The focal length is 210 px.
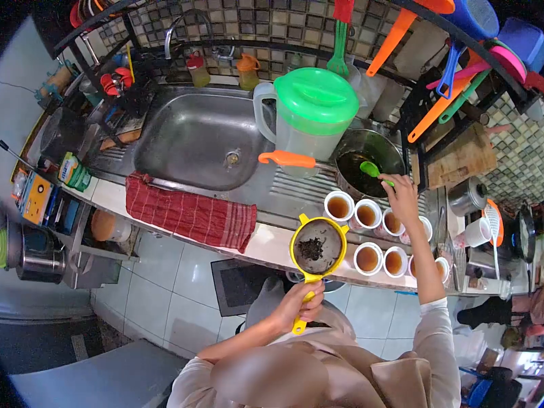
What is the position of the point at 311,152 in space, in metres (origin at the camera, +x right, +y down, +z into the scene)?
(0.089, -0.117, 0.459)

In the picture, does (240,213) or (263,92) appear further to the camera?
(240,213)

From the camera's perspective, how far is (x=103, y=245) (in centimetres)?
104.5

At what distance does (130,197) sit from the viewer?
0.52 meters

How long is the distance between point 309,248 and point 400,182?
0.806 ft

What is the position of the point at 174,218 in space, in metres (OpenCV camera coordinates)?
(-0.256, 0.037, 0.508)

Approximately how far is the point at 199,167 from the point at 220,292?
2.971 ft

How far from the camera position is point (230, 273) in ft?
4.14

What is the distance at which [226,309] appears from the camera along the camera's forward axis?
1209mm

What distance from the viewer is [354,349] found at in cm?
23.8

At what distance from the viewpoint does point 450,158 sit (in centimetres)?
33.9

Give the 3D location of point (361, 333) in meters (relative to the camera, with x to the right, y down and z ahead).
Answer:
(0.606, 0.896, 1.144)

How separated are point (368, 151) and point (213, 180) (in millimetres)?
483

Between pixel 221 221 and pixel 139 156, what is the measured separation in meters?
0.42

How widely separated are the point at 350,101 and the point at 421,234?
29.9cm

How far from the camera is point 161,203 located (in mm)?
516

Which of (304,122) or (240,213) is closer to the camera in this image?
(304,122)

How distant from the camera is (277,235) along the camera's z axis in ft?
1.60

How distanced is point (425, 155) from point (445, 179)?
83 mm

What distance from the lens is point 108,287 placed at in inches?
48.16
